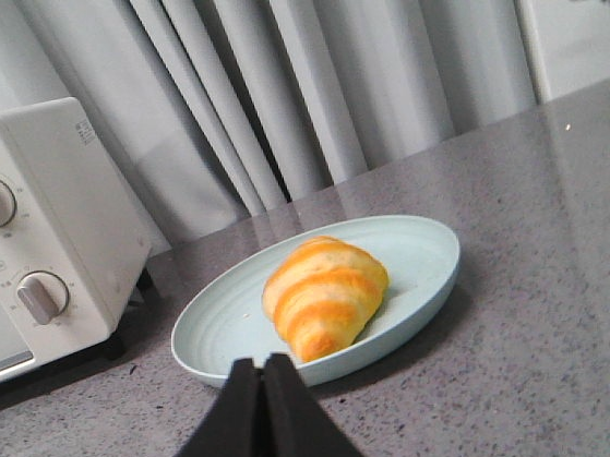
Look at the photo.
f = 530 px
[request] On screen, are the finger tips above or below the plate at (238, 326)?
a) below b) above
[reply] a)
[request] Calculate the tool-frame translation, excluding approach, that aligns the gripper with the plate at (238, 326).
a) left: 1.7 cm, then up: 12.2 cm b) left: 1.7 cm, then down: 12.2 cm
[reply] b)
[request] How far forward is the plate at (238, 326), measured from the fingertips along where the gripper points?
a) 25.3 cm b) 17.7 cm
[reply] a)
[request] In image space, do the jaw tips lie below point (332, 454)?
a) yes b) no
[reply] b)
